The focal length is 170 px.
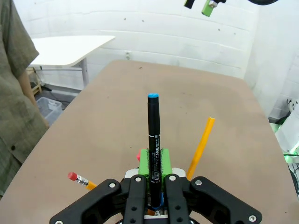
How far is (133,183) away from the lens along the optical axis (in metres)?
0.10

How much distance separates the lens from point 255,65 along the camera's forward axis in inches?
53.28

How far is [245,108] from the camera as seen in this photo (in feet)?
1.56

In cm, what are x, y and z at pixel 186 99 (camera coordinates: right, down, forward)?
(11.0, -4.3, 48.3)

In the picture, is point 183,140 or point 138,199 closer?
point 138,199

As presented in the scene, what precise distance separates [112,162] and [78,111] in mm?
185

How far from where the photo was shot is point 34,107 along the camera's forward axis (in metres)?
0.48

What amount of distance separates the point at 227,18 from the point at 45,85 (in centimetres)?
230.0

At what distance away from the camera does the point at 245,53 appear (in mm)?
1386

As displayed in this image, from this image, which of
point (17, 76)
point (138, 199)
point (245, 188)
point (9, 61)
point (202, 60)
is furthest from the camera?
point (202, 60)

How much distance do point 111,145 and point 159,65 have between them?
1.410 feet

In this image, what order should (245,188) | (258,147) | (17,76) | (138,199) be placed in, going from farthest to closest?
(17,76) > (258,147) > (245,188) > (138,199)

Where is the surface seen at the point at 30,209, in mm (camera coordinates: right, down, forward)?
(-200, 161, 201)

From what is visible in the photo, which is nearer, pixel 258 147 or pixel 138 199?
pixel 138 199

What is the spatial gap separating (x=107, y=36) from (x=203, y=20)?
2.828ft

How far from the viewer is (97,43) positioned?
909 millimetres

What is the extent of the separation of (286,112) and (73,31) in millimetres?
2770

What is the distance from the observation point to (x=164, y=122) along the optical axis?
15.64 inches

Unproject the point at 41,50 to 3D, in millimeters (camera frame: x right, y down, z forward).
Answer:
(-657, -392, 831)

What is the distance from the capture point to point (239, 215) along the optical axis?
0.212 feet

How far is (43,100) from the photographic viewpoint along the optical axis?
1597mm

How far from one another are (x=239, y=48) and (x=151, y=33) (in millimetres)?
855

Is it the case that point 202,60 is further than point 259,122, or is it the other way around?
point 202,60
